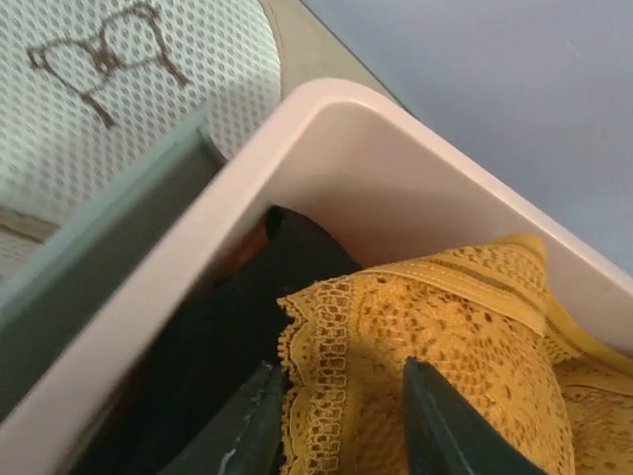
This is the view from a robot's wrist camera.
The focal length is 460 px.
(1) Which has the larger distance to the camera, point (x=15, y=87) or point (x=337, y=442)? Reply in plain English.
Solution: Farther: point (x=15, y=87)
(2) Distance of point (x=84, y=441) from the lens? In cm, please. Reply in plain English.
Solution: 9.1 cm, roughly.
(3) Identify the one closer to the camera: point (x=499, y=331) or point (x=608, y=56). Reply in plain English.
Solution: Point (x=499, y=331), I think.
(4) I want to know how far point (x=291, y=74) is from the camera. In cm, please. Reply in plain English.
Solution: Point (x=291, y=74) sits about 39.0 cm away.
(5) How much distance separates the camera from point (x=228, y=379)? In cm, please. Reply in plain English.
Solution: Close to 11.2 cm.
